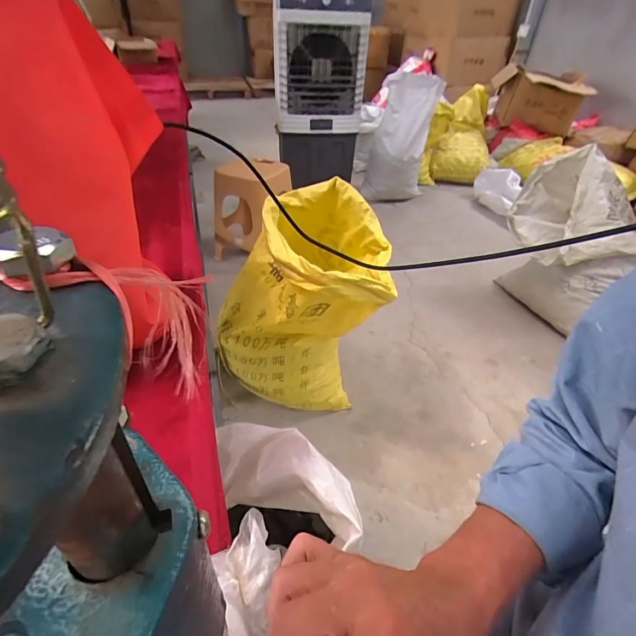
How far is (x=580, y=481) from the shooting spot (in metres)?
0.307

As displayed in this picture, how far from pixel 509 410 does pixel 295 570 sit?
1270 millimetres

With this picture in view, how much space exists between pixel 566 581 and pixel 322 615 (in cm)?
24.5

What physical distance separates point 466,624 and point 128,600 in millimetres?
215

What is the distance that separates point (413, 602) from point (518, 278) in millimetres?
1825

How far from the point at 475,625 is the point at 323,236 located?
3.317 feet

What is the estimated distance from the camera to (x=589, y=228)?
148.0 centimetres

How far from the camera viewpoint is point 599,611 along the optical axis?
24.5cm

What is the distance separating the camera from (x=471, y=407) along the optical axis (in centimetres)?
130.5

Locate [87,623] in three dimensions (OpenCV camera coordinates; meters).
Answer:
(-0.054, 0.072, 0.090)

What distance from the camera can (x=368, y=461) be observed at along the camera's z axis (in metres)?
1.130

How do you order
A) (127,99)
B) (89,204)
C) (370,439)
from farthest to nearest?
(370,439)
(127,99)
(89,204)

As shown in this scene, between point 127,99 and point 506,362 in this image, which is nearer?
point 127,99

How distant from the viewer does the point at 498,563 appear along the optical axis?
10.28 inches

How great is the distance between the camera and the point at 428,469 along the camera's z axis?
1.127m

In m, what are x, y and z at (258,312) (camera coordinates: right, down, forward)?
(-0.164, -0.016, 1.046)

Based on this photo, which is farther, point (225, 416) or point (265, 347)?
point (225, 416)

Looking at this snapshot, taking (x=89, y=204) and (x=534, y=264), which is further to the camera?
(x=534, y=264)

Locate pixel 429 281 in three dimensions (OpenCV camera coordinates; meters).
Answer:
(0.552, -0.182, 1.881)

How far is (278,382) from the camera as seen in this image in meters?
1.111

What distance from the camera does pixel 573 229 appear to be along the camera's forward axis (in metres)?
1.497

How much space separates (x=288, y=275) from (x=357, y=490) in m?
0.635

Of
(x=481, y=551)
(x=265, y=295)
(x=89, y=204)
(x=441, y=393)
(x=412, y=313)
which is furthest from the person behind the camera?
(x=412, y=313)
